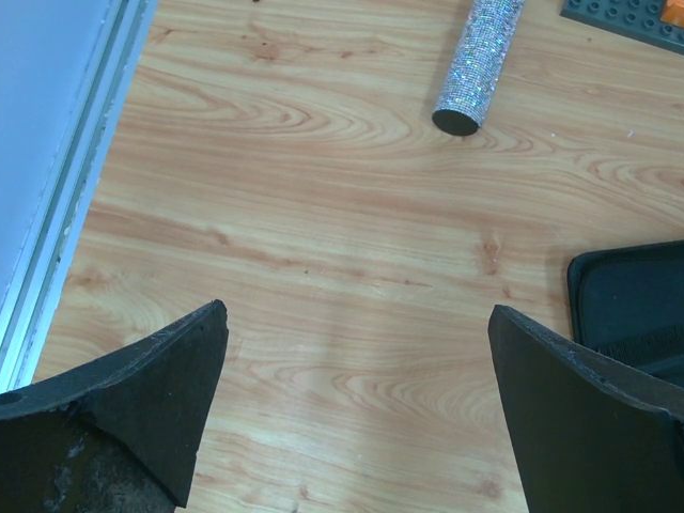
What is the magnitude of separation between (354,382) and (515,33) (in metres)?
0.326

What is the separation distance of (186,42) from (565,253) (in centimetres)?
36.7

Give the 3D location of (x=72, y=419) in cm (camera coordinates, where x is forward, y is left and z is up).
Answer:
(7.0, 4.0, -2.5)

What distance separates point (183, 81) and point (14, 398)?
37.7 cm

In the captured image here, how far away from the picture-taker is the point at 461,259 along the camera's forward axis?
1.165ft

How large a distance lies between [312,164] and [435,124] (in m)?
0.105

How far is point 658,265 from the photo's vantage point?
0.321 meters

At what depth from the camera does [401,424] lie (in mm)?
330

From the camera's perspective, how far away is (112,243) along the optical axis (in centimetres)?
37.2

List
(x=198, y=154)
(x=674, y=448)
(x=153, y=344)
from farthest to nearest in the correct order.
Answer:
(x=198, y=154) > (x=153, y=344) > (x=674, y=448)

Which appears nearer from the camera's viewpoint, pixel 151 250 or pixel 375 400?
pixel 375 400

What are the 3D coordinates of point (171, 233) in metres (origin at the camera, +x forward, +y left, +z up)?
(0.371, 0.134, 0.018)

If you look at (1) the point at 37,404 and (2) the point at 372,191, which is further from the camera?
(2) the point at 372,191

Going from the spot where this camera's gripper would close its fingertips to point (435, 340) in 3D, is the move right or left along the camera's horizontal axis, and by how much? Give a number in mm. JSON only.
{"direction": "right", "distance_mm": 65}

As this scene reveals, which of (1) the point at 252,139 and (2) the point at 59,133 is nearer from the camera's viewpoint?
(1) the point at 252,139

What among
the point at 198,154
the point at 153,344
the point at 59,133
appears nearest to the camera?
the point at 153,344

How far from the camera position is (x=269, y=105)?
0.392m

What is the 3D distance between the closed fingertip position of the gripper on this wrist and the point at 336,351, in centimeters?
20.2

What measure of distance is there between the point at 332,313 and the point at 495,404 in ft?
0.447

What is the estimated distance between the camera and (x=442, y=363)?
0.338m

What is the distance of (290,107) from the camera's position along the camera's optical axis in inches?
15.40

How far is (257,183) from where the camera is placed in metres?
0.377

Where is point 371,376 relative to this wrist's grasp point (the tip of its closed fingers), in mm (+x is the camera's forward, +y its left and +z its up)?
(190, -17, -70)

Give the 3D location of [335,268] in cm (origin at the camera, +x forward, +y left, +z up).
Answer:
(35.8, 0.5, -1.0)

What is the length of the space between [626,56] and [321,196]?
292 mm

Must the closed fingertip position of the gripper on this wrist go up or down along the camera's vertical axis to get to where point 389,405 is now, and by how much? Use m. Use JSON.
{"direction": "down", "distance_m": 0.090}

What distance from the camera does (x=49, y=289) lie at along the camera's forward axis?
0.399m
